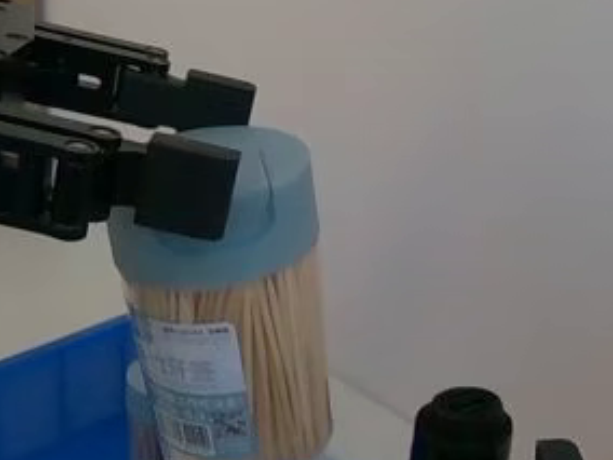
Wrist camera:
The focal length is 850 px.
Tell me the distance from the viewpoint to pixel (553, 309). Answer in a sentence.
It's roughly 0.503 m from the lens.
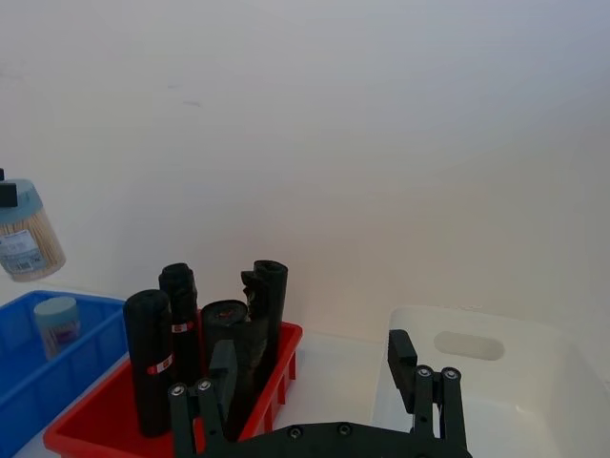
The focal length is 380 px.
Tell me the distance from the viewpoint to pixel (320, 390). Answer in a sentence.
It's roughly 0.490 m from the lens.
